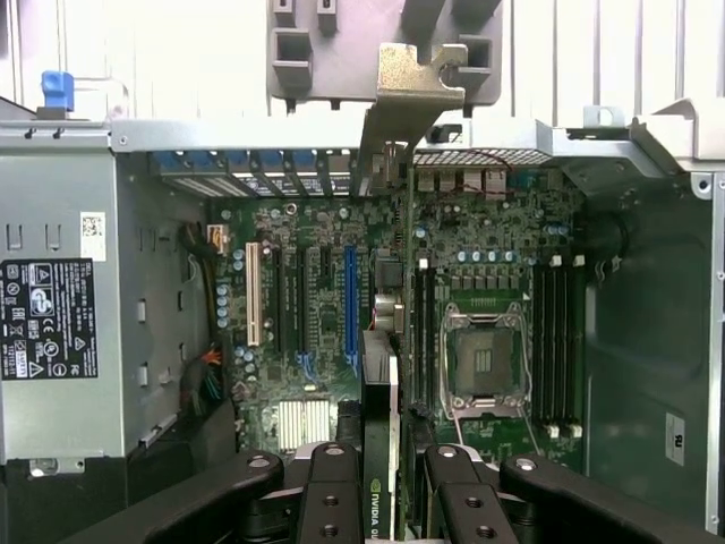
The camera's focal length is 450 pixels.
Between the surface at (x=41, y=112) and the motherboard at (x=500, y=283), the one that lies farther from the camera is the motherboard at (x=500, y=283).
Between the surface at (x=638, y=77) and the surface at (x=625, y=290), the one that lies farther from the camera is the surface at (x=638, y=77).
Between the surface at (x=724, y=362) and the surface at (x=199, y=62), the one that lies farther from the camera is the surface at (x=199, y=62).
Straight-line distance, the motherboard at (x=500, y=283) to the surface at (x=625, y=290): 9.5 cm.
